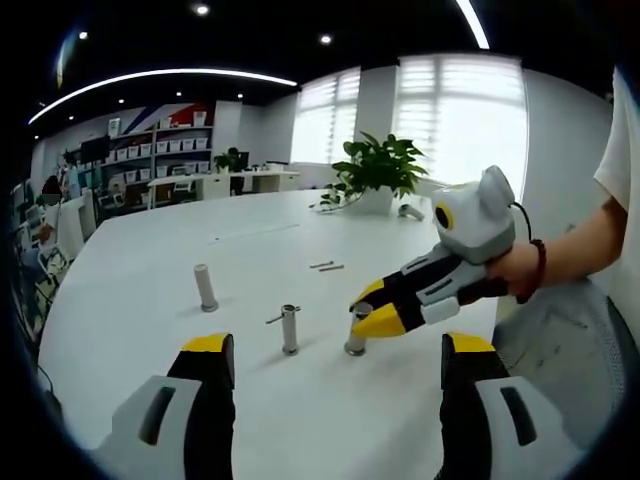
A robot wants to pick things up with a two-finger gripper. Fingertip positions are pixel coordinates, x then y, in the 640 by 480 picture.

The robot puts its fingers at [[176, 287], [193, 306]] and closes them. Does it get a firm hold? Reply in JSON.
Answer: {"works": false, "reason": "misses"}

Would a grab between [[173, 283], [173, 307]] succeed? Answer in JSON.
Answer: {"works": false, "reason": "misses"}

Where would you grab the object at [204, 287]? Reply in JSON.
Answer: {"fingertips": [[191, 290], [218, 284]]}

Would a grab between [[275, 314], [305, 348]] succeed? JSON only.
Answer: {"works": true}

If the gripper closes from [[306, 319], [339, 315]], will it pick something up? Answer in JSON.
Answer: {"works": false, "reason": "misses"}

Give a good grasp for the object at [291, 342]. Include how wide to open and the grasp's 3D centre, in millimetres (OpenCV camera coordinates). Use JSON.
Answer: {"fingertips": [[269, 330], [306, 330]], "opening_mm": 38, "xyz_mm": [-48, 89, 199]}

